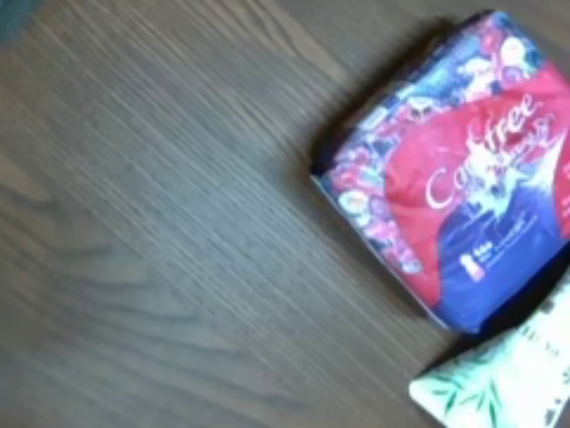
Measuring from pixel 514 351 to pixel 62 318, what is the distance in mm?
240

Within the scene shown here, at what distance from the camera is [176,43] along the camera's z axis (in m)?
0.41

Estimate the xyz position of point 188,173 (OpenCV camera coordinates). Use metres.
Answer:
(-0.054, -0.022, 0.420)

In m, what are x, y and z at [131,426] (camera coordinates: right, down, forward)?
(-0.085, 0.118, 0.417)

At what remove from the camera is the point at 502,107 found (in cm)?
40.5

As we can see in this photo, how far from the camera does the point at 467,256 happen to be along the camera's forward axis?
399 mm

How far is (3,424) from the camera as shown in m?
0.40

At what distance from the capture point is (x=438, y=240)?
39.4 centimetres

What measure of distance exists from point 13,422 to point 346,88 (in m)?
0.26

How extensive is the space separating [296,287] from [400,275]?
6.5 cm

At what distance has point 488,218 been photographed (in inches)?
15.77

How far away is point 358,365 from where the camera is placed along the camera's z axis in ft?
1.48

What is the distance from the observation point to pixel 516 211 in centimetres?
40.6

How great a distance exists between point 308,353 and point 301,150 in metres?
0.12

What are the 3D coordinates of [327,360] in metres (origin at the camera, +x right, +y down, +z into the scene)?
(0.022, 0.083, 0.446)

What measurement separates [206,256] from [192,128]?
0.232ft

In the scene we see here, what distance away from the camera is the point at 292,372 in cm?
44.1

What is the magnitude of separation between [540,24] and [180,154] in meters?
0.23
